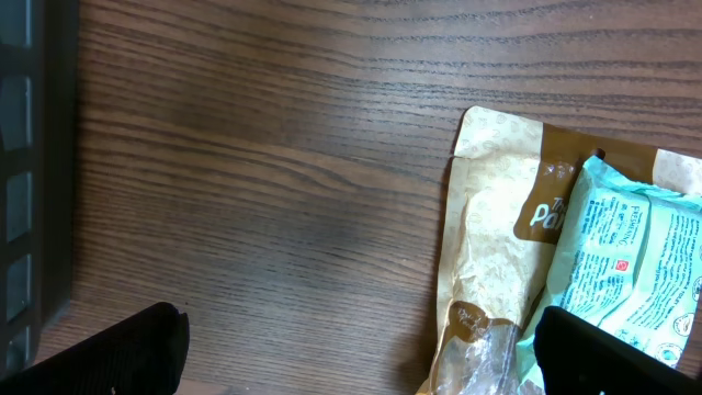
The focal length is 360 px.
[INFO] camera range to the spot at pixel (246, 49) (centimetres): 17.4
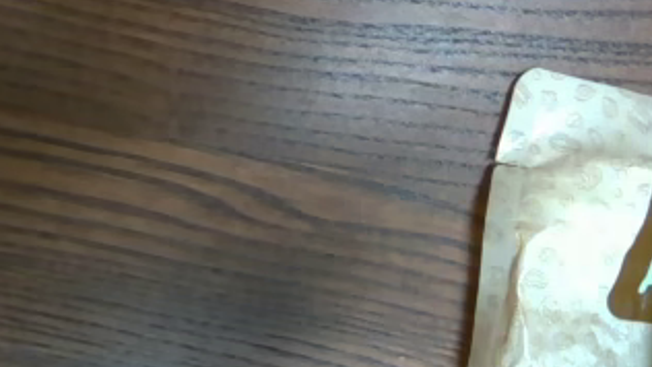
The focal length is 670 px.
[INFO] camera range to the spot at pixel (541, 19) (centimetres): 19.0
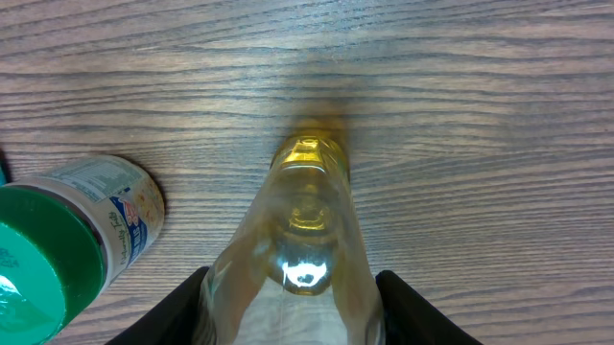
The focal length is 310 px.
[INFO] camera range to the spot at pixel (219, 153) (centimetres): 18.6
